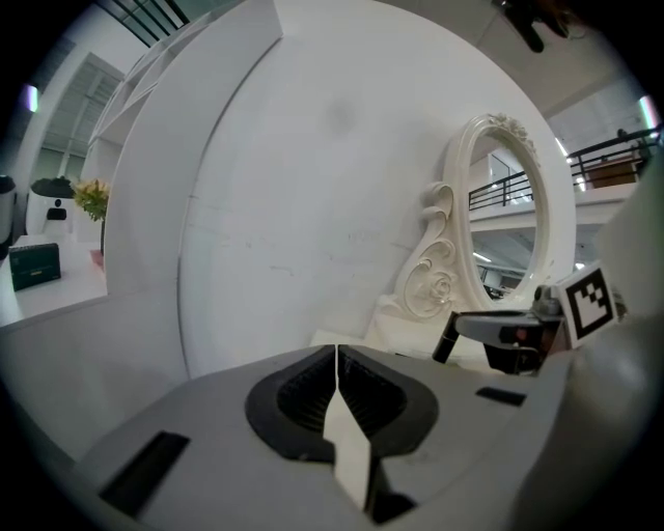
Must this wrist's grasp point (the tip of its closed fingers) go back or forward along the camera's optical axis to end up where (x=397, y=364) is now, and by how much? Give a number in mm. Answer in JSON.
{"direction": "back", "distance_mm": 36}

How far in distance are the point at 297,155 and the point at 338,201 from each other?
0.171 m

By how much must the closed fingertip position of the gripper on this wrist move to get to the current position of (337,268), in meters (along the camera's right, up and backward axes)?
(0.004, 0.047, -0.266)

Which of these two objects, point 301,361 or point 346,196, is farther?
point 346,196

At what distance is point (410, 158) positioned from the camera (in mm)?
340

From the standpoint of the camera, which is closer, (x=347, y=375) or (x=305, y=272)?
(x=347, y=375)

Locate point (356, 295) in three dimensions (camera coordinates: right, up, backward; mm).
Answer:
(58, -74, -380)

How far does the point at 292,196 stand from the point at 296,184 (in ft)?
0.111

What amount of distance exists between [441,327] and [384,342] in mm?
202

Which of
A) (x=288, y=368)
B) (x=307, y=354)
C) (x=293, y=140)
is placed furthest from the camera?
(x=293, y=140)

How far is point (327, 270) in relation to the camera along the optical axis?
37.7cm

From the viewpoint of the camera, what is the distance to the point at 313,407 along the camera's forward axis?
0.075 metres

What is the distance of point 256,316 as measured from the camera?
1.297ft

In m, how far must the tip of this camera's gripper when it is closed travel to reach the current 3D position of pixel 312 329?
0.309

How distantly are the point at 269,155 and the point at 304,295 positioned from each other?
1.274 feet

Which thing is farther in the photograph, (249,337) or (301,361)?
(249,337)

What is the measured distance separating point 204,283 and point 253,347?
244 mm

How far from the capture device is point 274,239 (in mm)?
375

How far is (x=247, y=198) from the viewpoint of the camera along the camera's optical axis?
0.367 meters

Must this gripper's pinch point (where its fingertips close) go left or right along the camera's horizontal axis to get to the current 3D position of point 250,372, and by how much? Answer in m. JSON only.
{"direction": "left", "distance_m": 0.049}

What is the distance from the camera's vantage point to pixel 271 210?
1.209 ft

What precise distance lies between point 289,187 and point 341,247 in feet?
0.660

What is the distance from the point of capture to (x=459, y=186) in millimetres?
278

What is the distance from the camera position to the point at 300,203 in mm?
365

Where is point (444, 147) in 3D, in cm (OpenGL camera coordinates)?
(32.1, 33.9, -32.8)

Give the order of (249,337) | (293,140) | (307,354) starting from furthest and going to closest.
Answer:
(249,337), (293,140), (307,354)

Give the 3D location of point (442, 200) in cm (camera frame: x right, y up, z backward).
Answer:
(24.8, 14.7, -29.6)
